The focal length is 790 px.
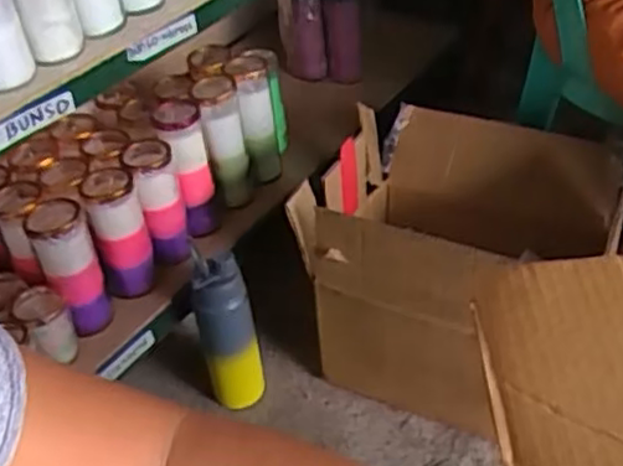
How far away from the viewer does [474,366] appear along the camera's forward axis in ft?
3.545

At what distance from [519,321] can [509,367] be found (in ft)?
0.094

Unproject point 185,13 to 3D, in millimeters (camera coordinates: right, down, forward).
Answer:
(-166, -291, 1034)

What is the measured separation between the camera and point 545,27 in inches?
44.53

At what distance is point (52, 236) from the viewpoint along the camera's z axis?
3.411 feet

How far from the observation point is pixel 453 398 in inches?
44.87

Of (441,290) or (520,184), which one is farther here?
(520,184)

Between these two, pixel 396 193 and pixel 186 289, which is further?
pixel 396 193

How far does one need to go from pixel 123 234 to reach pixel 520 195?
601 mm

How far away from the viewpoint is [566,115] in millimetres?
1248

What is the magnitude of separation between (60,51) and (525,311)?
669 millimetres

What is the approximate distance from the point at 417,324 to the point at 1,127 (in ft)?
1.920

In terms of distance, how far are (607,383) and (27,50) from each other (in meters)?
0.714

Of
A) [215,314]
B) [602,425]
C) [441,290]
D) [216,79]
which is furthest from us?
[216,79]

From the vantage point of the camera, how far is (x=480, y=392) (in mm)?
1106

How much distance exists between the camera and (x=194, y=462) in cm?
31.4

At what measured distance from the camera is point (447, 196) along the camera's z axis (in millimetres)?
1291

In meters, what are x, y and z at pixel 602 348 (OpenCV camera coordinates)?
(0.140, 0.056, 0.383)

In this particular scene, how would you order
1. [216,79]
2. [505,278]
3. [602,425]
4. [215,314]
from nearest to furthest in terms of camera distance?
1. [602,425]
2. [505,278]
3. [215,314]
4. [216,79]

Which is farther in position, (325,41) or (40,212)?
(325,41)

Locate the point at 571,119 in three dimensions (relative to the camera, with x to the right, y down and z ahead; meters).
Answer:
(0.422, -0.184, 1.263)

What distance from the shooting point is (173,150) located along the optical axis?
1191mm

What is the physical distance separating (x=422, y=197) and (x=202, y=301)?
40.6cm
